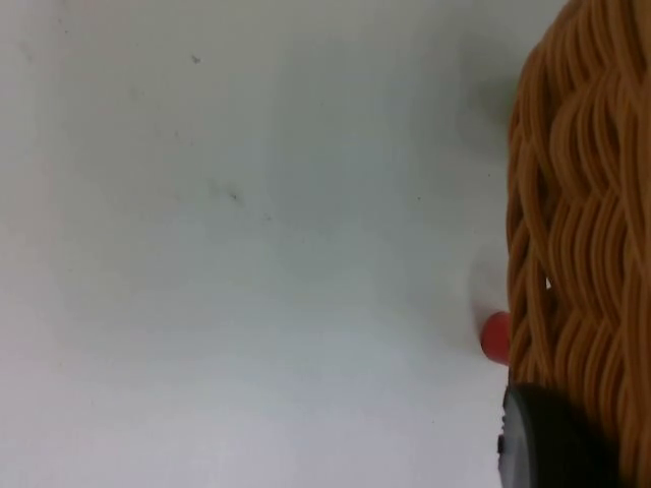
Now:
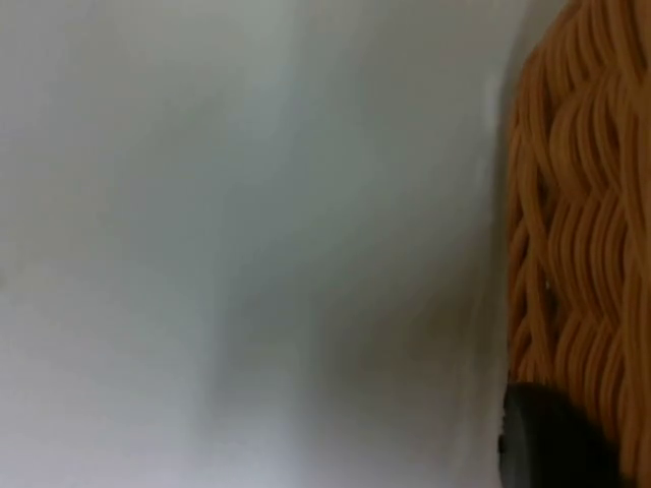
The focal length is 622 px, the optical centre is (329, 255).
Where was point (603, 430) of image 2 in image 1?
on the gripper
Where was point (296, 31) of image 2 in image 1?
out of view
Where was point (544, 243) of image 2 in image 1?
moved
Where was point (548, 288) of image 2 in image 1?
moved
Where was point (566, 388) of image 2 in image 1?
on the gripper
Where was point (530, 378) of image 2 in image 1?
on the gripper
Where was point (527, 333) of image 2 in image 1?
on the gripper
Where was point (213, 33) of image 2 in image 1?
out of view
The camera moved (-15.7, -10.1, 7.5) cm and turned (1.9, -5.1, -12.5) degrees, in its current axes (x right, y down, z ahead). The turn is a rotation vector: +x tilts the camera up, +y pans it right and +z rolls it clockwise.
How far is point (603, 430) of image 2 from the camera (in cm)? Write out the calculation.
Match in image 1: it moves with the camera, so can't triangulate
Estimated depth ≈ 11.3 cm
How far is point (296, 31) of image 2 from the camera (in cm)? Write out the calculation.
Match in image 1: out of view, so can't triangulate
Estimated depth ≈ 14.3 cm
